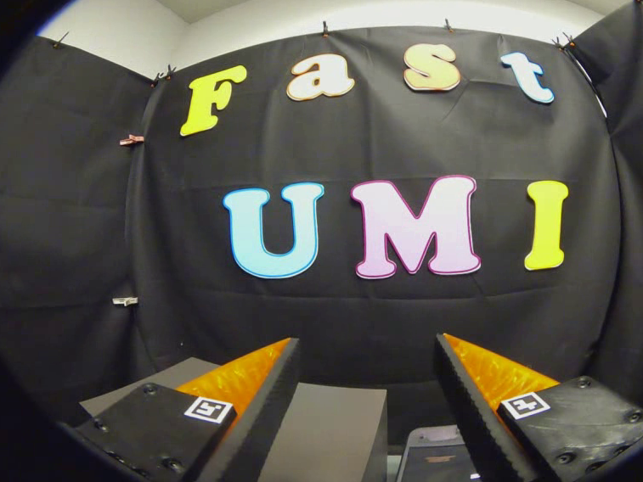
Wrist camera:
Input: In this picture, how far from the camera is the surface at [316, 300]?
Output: About 0.831 m
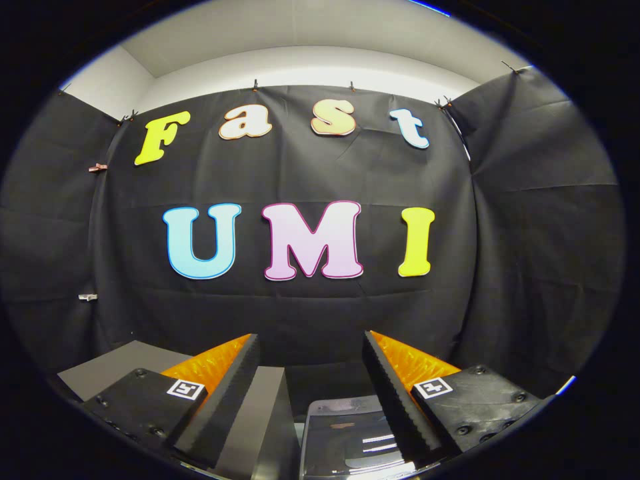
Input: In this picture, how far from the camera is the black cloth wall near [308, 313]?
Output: About 0.777 m
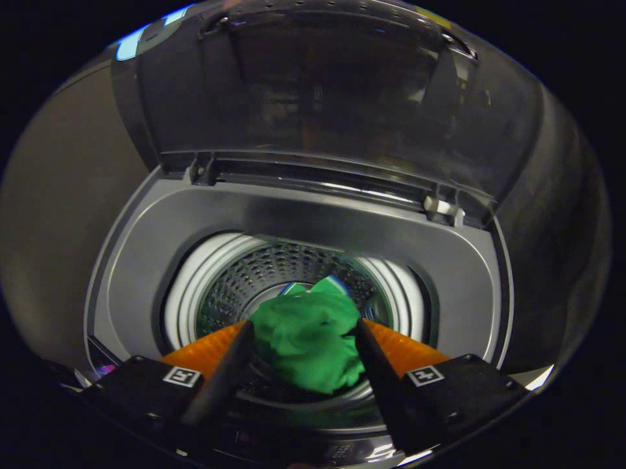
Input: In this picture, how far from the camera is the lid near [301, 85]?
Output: About 0.112 m
